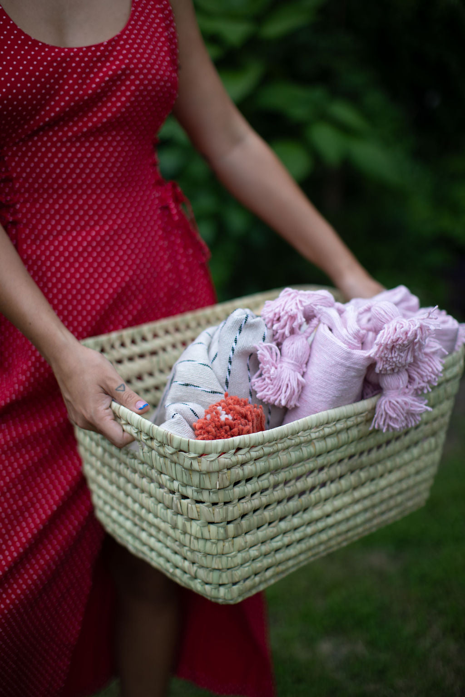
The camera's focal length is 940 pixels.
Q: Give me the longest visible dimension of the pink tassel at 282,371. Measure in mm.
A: 94 millimetres
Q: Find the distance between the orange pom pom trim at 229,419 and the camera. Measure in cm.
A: 110.7 centimetres
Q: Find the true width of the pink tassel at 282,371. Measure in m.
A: 0.062 metres
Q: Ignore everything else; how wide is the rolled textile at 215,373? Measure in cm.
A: 15.1 centimetres
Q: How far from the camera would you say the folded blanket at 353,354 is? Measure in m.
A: 1.176 metres
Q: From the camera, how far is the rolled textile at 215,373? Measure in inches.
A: 47.9 inches
